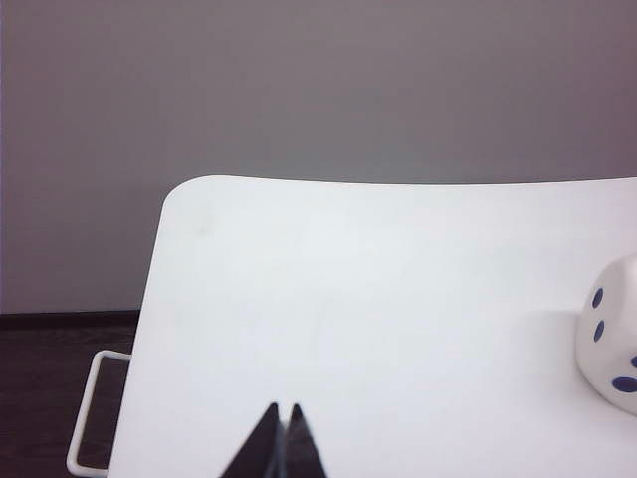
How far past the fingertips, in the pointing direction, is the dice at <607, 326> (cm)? 16.4 cm
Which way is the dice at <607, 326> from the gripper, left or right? right
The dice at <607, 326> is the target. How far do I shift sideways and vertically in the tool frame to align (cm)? 18.6 cm to the right; 10.9 cm down
